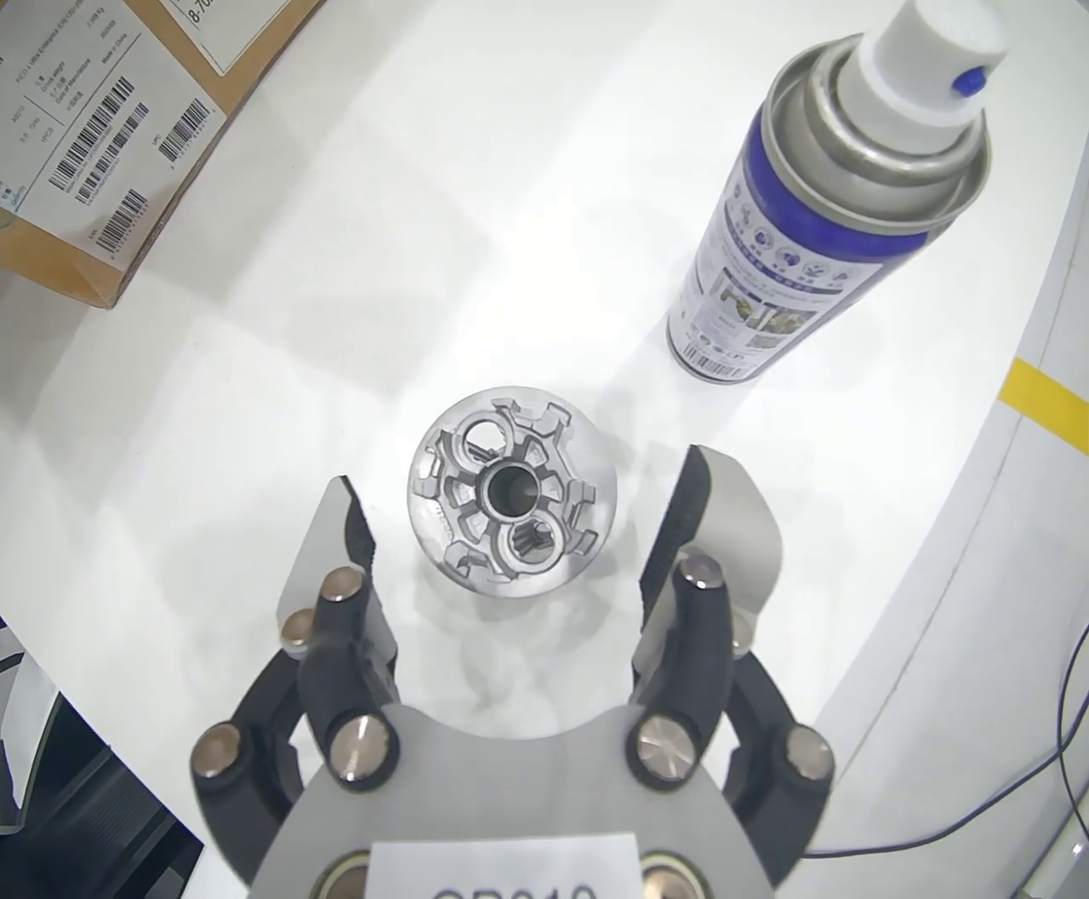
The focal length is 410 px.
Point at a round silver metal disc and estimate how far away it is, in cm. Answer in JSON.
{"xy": [512, 478], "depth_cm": 10.5}
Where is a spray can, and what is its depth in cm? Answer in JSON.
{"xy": [868, 148], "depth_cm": 6.4}
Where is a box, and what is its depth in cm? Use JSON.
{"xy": [119, 98], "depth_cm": 16.1}
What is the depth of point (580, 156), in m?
0.177
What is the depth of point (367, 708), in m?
0.063
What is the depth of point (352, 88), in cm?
19.8
